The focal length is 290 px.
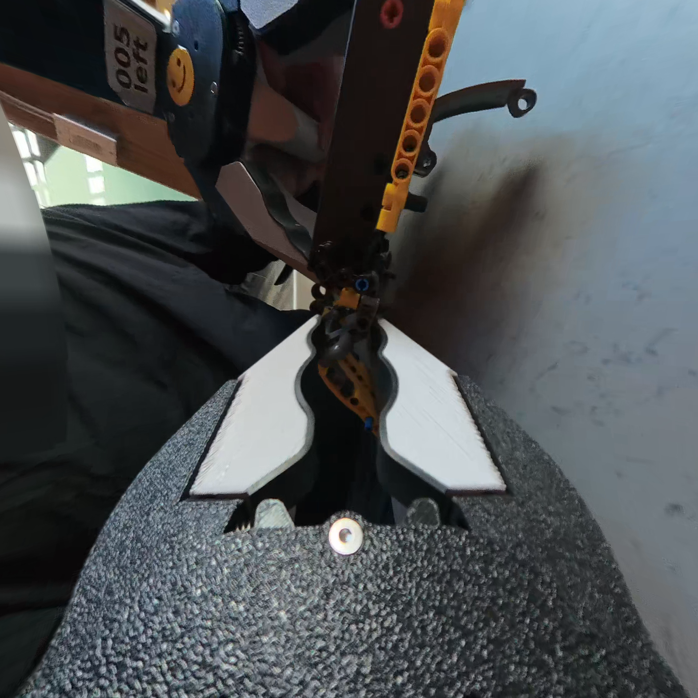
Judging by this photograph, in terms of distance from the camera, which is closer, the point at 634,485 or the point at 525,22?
the point at 634,485

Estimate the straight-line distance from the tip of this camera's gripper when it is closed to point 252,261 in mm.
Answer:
339

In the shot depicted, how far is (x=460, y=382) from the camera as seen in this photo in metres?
0.094

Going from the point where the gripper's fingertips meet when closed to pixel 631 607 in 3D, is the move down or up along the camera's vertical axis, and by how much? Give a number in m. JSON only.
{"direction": "down", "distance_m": 0.056}

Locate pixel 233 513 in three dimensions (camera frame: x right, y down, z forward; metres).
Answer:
(-0.023, 0.033, 0.059)

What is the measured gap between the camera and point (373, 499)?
0.995 ft

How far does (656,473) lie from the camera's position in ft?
0.247

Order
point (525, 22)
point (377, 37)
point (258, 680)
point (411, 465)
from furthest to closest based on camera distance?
point (525, 22) > point (377, 37) > point (411, 465) > point (258, 680)

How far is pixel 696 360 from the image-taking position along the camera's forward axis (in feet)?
0.240

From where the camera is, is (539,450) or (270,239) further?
(270,239)

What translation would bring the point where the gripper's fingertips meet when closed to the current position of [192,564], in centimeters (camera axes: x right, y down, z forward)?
(-2.5, 4.9, -10.5)

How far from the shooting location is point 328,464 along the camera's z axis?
320mm

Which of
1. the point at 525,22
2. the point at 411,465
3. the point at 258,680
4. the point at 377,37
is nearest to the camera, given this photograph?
the point at 258,680

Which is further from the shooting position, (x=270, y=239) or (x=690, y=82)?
(x=270, y=239)

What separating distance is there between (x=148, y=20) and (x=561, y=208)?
0.220m

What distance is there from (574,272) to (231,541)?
125 mm

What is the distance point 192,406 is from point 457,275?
264 millimetres

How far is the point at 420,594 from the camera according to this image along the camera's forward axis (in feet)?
0.147

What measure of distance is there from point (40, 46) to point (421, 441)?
20.8cm

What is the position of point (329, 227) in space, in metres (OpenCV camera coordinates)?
(-0.008, -0.049, 0.118)

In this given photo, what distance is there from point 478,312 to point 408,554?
107 millimetres

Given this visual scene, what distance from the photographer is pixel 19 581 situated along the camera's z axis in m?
0.217

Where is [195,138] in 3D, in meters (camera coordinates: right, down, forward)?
(-0.086, -0.118, 0.164)

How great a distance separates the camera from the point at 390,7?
8.7 cm

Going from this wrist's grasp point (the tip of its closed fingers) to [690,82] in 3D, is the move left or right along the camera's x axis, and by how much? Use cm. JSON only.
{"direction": "right", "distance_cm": 9.9}

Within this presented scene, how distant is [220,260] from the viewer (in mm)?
411

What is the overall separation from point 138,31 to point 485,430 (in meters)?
0.242
